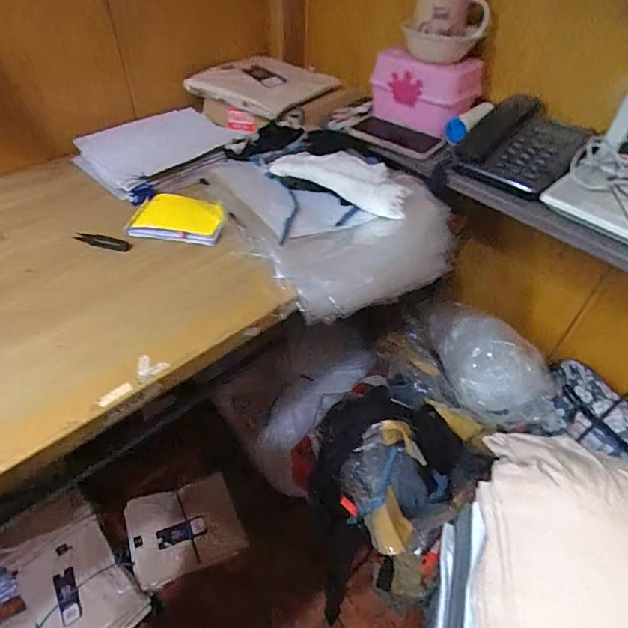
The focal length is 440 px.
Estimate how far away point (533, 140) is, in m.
0.642
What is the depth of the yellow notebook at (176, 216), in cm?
71.9
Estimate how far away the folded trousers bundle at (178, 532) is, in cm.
114.2
